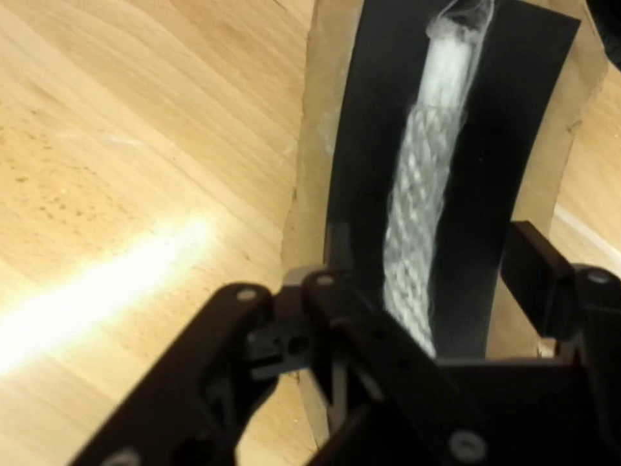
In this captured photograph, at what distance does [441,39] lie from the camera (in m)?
0.153

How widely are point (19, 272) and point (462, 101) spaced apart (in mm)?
278

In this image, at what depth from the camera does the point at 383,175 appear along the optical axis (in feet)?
0.555

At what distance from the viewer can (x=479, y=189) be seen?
0.167 metres

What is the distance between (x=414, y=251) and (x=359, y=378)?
0.290ft

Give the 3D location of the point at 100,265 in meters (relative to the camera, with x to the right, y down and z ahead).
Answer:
(-0.121, 0.019, 0.288)

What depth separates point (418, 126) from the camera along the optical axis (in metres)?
0.162

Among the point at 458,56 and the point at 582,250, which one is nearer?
the point at 458,56

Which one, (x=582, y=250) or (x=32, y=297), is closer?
(x=582, y=250)

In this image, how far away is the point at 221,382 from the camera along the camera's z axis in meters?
0.092

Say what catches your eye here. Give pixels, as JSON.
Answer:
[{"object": "rope", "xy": [418, 175]}]

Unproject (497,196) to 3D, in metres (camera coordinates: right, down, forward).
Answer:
(0.068, -0.013, 0.168)

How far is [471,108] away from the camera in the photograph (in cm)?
15.9

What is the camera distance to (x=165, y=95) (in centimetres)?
24.9

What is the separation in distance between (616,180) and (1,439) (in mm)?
413

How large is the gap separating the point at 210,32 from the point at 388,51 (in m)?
0.112

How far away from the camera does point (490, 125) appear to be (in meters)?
0.161

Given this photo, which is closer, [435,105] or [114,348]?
[435,105]
